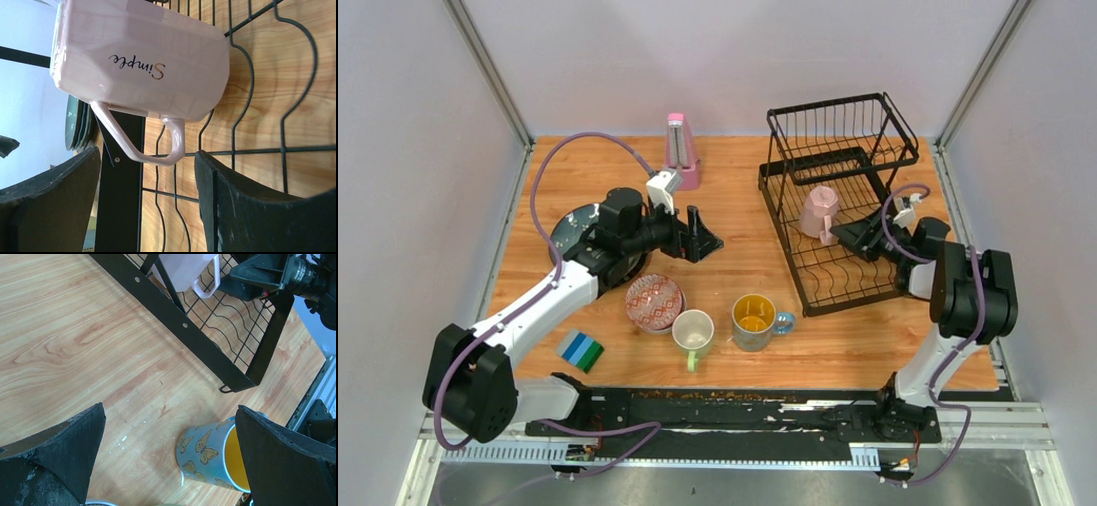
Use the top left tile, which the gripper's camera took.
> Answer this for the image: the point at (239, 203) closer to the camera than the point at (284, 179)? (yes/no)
Yes.
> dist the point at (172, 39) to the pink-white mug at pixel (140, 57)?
They're about 23 mm apart.
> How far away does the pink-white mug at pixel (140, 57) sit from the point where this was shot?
Its depth is about 129 mm.
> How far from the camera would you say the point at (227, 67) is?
Its depth is about 151 mm.
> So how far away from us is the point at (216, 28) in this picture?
The point at (216, 28) sits about 152 mm away.
